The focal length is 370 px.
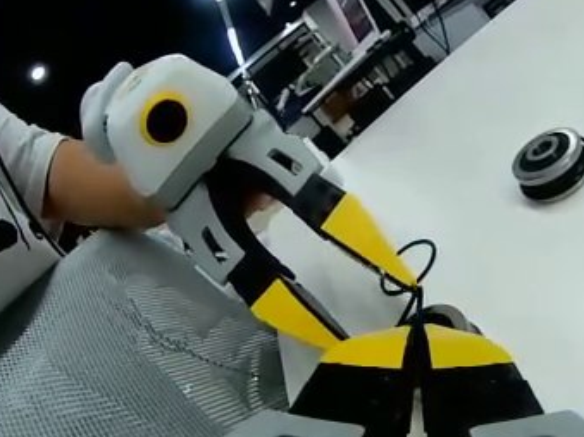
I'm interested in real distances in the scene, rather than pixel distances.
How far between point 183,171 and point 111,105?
55 millimetres

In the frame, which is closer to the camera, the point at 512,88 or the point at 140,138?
the point at 140,138

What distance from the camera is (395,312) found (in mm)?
195

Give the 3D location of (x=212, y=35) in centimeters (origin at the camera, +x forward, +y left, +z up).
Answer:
(429.2, 117.6, 228.3)

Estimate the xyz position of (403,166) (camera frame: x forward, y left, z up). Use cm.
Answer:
(35.4, -11.3, 5.3)

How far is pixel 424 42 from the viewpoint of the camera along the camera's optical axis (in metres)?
2.057

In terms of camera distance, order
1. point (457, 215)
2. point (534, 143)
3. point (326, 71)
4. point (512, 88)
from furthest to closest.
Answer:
point (326, 71), point (512, 88), point (457, 215), point (534, 143)

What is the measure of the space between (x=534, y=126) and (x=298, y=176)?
0.561 feet

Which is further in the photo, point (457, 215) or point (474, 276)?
point (457, 215)

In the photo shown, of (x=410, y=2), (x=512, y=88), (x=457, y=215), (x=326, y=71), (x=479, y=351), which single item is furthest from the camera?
(x=326, y=71)

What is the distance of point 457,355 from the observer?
3.25 inches

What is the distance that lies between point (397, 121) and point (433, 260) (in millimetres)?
372

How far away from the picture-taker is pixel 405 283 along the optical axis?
14.5cm

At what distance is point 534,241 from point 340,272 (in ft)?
0.545

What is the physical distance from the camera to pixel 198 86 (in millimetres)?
174

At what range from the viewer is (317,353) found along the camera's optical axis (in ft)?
0.743

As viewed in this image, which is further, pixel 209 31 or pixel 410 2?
pixel 209 31

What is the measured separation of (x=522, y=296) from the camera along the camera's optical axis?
12.8cm

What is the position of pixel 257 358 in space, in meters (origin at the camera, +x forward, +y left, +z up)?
(0.276, 0.033, -0.111)

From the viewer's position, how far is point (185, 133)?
18.1cm

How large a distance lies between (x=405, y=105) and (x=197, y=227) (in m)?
0.470

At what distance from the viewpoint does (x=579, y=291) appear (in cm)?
10.4

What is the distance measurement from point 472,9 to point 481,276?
2086 millimetres
